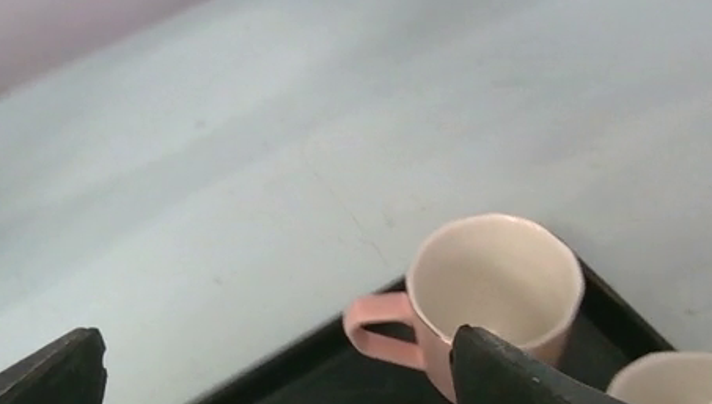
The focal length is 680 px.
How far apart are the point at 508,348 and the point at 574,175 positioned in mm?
414

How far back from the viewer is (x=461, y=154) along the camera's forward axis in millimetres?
545

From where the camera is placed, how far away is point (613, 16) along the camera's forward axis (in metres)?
0.62

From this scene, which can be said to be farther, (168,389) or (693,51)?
(693,51)

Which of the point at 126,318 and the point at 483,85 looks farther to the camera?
the point at 483,85

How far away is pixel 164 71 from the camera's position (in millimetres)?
661

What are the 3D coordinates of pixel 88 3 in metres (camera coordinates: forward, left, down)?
(0.738, 0.296, -0.219)

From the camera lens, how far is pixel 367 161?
55.4cm

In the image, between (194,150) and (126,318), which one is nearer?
(126,318)

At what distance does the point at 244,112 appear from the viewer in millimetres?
608

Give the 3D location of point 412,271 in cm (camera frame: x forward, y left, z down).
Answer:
(35.3, -2.8, 3.6)

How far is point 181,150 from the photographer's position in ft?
1.94

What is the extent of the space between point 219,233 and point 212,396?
149mm

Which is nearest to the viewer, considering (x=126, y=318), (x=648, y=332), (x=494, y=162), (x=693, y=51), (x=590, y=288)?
(x=648, y=332)

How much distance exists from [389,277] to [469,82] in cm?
20.1

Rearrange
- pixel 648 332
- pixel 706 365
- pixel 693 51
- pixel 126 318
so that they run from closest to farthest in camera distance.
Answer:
1. pixel 706 365
2. pixel 648 332
3. pixel 126 318
4. pixel 693 51

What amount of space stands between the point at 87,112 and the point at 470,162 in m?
0.37

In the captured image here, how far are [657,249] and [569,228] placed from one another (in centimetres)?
5.6

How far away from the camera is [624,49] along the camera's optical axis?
23.33 inches

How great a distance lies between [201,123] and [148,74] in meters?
0.10

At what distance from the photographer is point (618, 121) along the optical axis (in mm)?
546

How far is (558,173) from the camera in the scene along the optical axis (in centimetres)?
52.1

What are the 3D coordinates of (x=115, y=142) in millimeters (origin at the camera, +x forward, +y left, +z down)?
(609, 222, -55)
